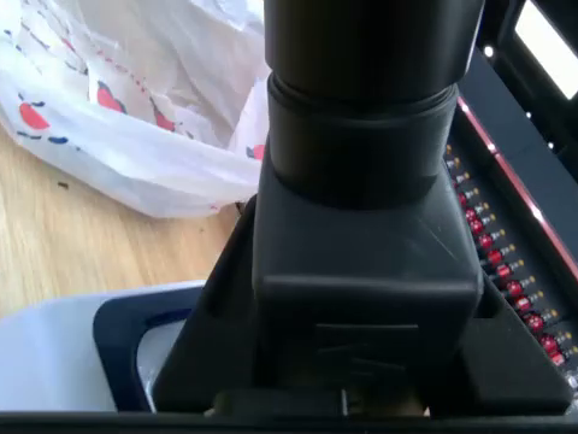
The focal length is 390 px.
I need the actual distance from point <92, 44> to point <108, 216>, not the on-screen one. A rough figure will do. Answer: Around 7 inches
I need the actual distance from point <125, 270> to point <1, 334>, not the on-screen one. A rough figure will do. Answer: Around 5 inches
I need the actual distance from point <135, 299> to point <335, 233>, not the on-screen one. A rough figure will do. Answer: Around 4 inches
